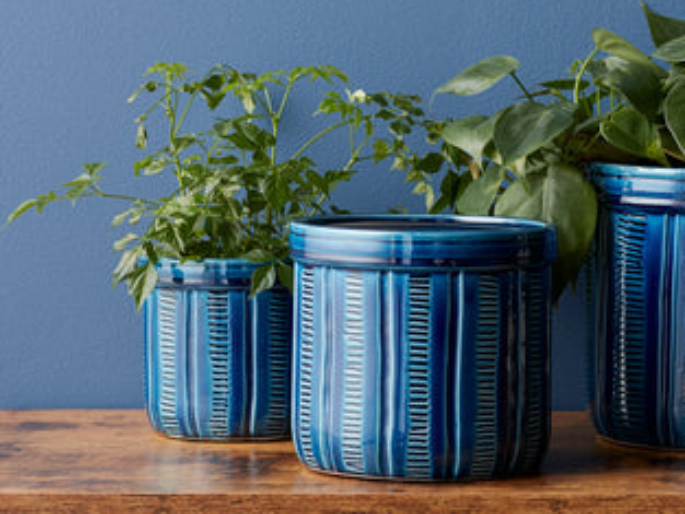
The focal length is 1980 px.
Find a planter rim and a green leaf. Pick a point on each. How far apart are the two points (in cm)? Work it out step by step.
Planter rim: pixel (421, 241), depth ≈ 123.0 cm
Green leaf: pixel (556, 211), depth ≈ 133.7 cm
Difference in the image plane ≈ 8.5 cm
Depth difference = 133.7 − 123.0 = 10.7 cm
Distance = √(difference in the image plane² + depth difference²) = √(8.5² + 10.7²) = 13.7 cm
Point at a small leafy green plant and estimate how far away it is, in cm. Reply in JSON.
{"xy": [237, 165], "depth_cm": 148.2}
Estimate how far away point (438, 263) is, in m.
1.232
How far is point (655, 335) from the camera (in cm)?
133.0
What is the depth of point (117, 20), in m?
1.522
